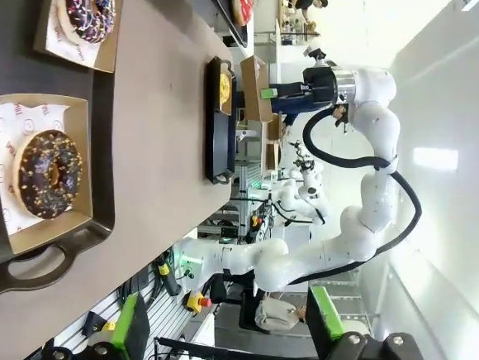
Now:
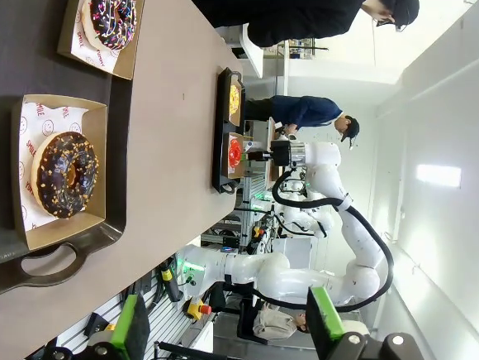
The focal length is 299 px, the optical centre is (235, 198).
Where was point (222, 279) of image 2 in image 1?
[221, 271]
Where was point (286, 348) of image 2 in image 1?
[288, 337]
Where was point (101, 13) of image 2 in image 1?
[77, 6]
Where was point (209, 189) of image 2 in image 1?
[202, 180]
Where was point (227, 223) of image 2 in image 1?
[225, 214]
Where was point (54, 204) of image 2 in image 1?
[37, 206]
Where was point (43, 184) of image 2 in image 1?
[24, 186]
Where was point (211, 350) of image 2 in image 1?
[212, 343]
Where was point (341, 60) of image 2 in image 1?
[333, 45]
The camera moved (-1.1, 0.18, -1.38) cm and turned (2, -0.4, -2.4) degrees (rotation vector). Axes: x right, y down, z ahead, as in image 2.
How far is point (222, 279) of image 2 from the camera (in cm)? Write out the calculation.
Same point in image 1: (221, 271)
Lens distortion: small
Corrected for the turn = (221, 271) rotated by (-2, 0.4, 2.4) degrees = (220, 282)
Parallax in y = 282 - 279 = 3 px, too small to triangulate
Depth ≈ 109.5 cm
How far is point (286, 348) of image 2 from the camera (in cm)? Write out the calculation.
Same point in image 1: (288, 337)
Lens distortion: too large to triangulate
Depth ≈ 395.1 cm
